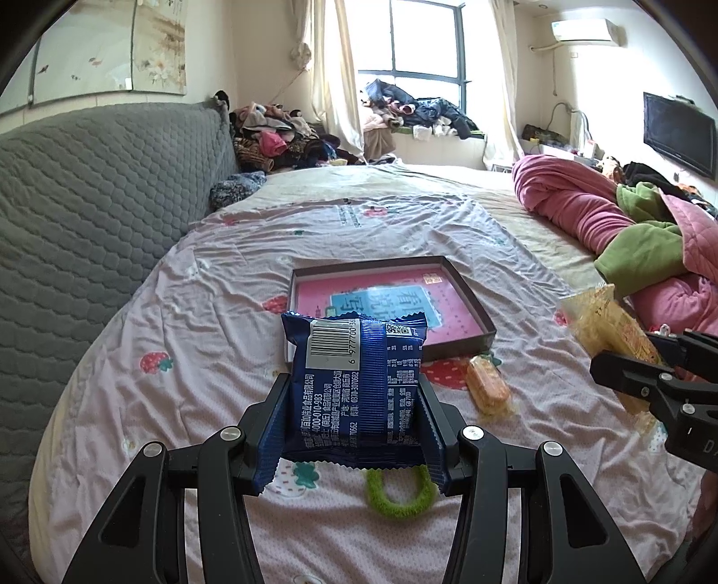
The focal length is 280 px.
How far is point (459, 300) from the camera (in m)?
0.467
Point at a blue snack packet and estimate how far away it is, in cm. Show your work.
Position in the image: (355, 369)
Opposite edges: (290, 389), (416, 391)
Size in the image = √((416 − 290)² + (391 − 389)²) = 126 px
True size ≈ 5.0 cm
Depth = focal length × true size / size in the image = 280 × 5.0 / 126 = 11.1 cm
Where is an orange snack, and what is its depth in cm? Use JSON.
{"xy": [489, 392], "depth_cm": 28.6}
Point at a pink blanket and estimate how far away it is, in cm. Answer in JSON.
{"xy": [564, 191], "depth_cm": 67.6}
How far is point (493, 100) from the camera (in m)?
2.011
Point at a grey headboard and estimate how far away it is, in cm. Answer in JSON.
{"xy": [138, 191], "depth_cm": 60.9}
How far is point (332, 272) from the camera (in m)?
0.530
